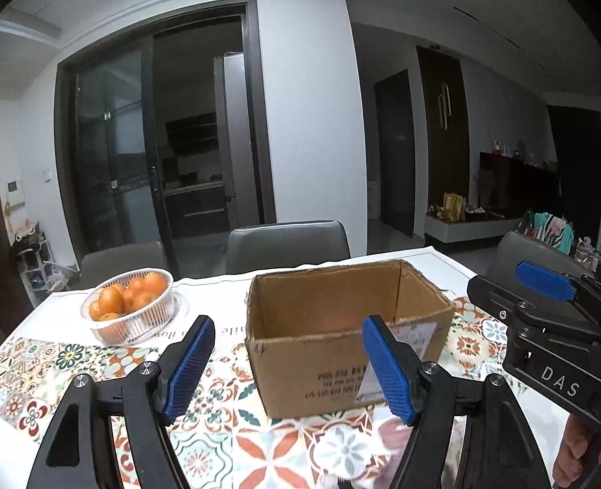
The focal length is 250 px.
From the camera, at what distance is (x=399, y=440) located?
0.222 metres

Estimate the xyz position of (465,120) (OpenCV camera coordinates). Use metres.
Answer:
(1.929, -1.455, 2.182)

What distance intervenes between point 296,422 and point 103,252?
2.678ft

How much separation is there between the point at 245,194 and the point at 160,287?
1146 mm

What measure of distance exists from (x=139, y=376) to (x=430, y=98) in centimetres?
295.5

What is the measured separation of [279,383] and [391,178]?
346.9 cm

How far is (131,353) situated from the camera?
1.249 feet

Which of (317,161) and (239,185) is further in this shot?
(239,185)

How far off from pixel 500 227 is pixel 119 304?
10.834ft

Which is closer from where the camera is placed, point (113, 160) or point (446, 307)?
point (446, 307)

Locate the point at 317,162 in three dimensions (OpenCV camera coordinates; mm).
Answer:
(106, -488, 1427)

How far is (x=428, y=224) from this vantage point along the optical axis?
8.071 ft

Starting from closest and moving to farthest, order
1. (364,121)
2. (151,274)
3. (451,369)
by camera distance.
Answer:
(451,369) → (151,274) → (364,121)

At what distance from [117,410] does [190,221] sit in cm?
350.0

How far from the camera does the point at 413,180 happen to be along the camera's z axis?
272.2 centimetres

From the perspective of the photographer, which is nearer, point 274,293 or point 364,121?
point 274,293

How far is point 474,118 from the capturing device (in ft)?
7.198

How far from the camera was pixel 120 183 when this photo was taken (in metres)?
1.349

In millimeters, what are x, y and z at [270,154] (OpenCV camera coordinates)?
(-169, -518, 1372)

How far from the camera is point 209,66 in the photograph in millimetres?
2478

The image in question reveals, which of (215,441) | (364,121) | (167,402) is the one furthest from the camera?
(364,121)

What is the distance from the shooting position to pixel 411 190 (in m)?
2.794

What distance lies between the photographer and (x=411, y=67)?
82.75 inches
